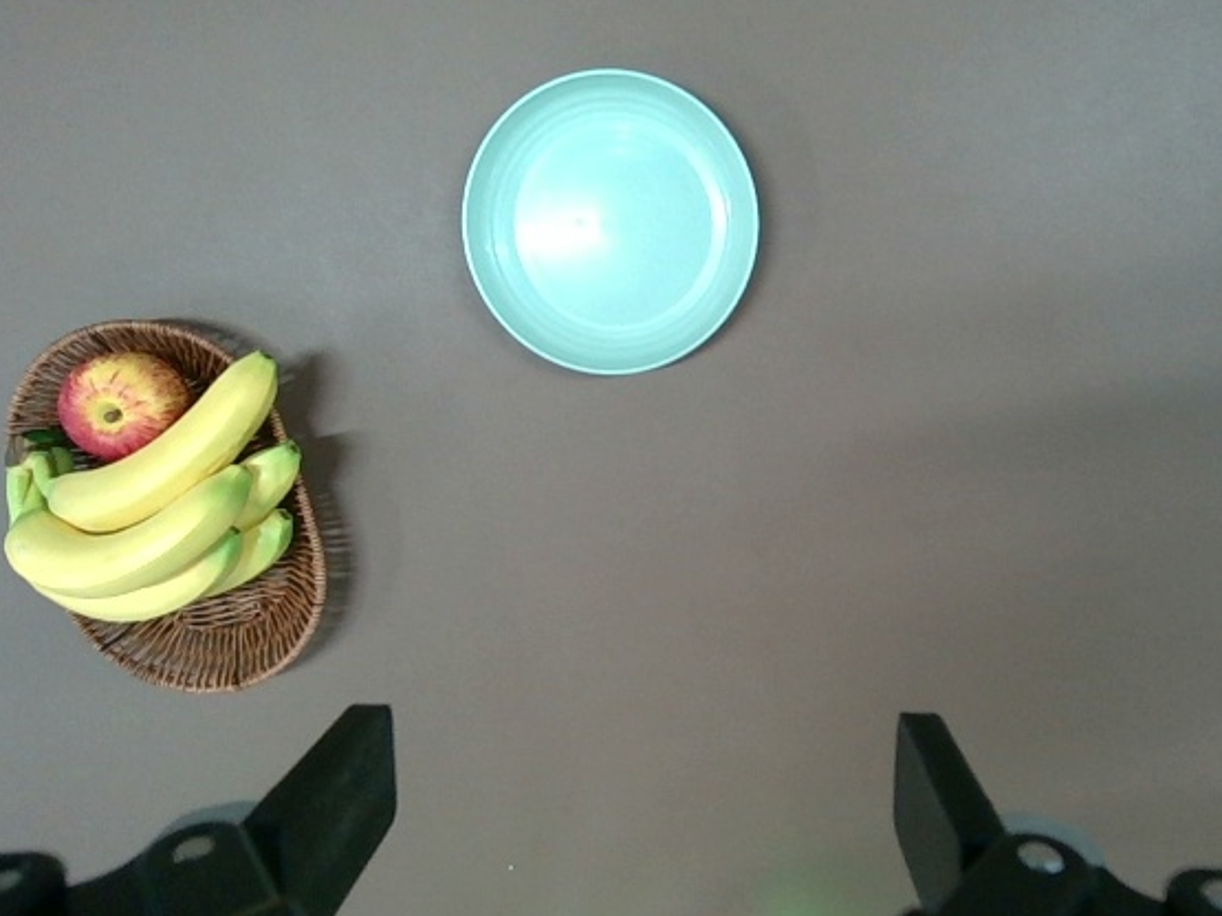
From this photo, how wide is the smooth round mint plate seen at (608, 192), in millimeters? Probably around 197 millimeters.
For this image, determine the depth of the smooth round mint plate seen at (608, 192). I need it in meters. Close to 0.582 meters.
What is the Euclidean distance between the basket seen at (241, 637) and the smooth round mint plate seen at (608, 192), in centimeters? 43.4 centimeters or so.
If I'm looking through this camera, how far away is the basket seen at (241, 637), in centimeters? Roughly 64.5 centimeters.
